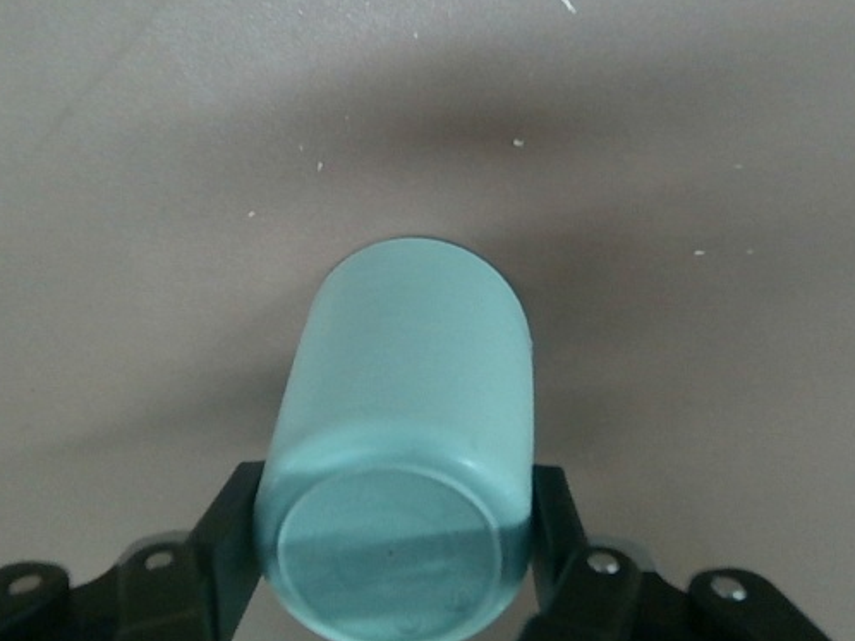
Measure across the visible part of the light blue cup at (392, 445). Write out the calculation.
Real span ≈ 5.4 cm
Endpoints: (273, 438), (532, 454)
Apparent span = √((532 − 273)² + (454 − 438)²) = 259 px
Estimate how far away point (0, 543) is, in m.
0.232
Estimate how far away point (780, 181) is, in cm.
18.6
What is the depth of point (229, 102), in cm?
18.2
